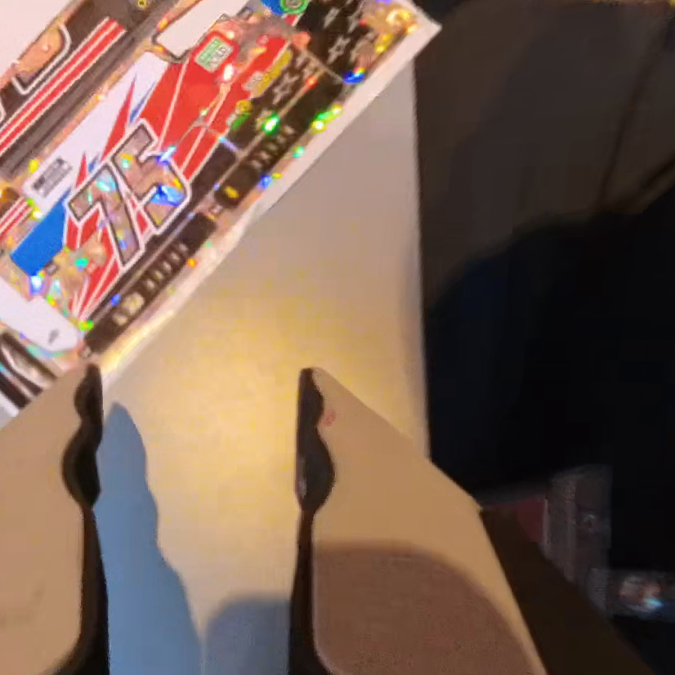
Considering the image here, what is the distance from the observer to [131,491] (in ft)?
0.534

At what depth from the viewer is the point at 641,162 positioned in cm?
29.9

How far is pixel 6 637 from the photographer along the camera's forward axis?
0.064 metres

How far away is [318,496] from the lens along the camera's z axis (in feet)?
0.341

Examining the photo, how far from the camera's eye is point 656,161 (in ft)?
0.981

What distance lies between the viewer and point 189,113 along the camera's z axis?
196mm

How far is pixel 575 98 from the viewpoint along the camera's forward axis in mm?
306
